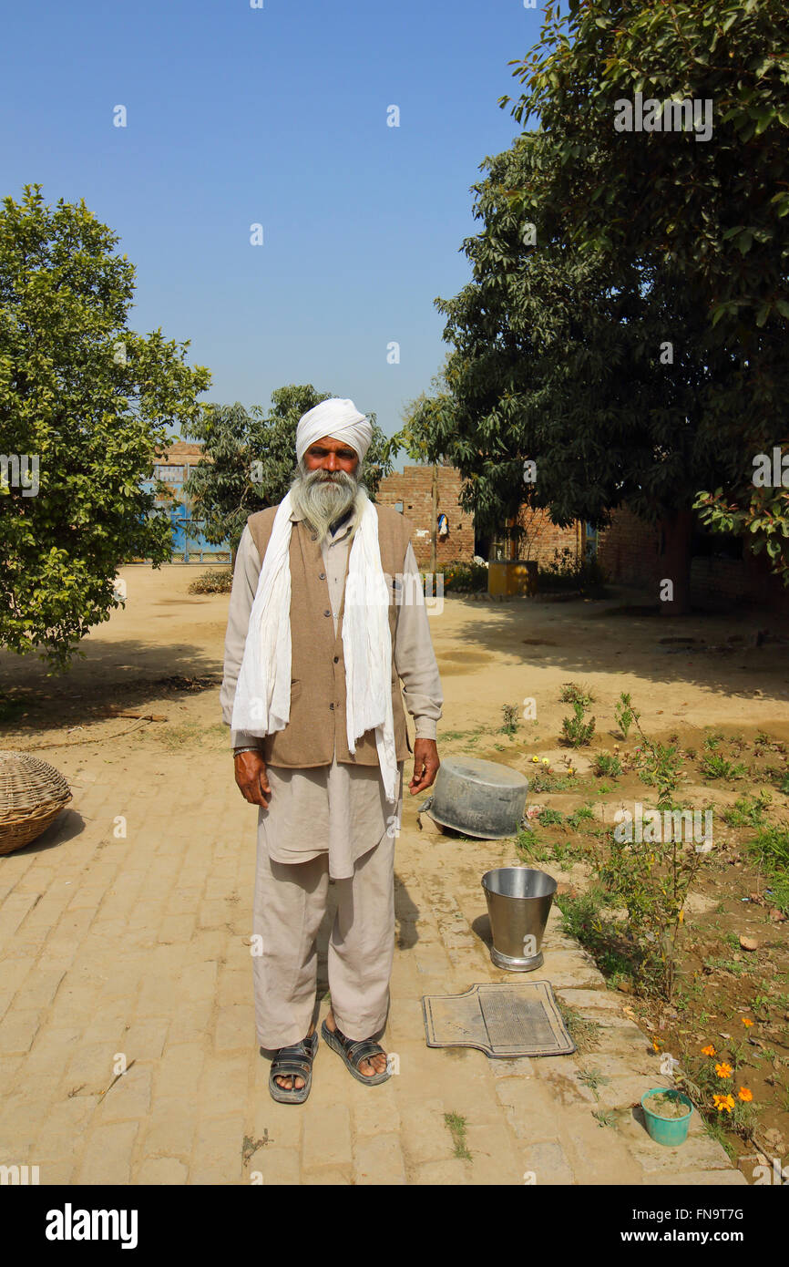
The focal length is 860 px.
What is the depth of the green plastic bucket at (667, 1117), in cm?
252.5
